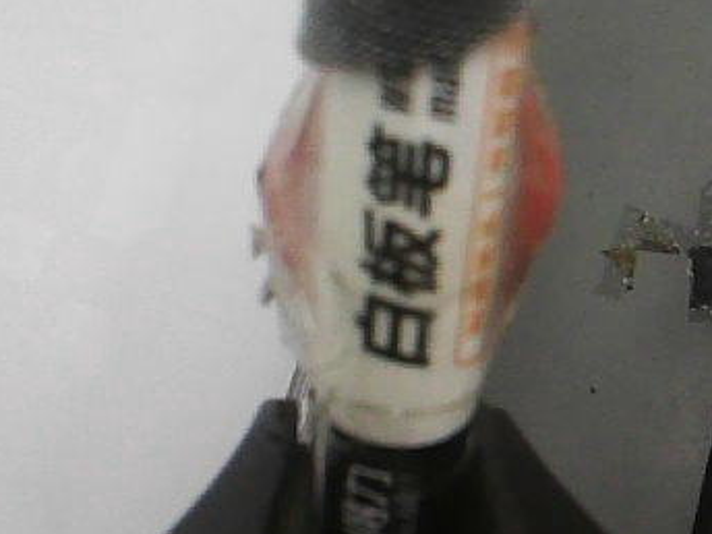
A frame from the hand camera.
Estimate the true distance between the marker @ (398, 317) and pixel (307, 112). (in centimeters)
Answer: Roughly 1.9 centimeters in a straight line.
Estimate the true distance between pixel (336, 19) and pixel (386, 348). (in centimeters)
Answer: Roughly 2.8 centimeters in a straight line.
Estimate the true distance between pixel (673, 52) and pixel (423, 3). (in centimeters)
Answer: Roughly 113.5 centimeters in a straight line.
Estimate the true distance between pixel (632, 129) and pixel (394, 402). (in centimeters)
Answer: Roughly 108.3 centimeters in a straight line.
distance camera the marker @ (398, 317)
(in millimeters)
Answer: That's 85 millimeters.
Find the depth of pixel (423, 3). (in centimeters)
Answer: Roughly 7.2 centimeters from the viewpoint.
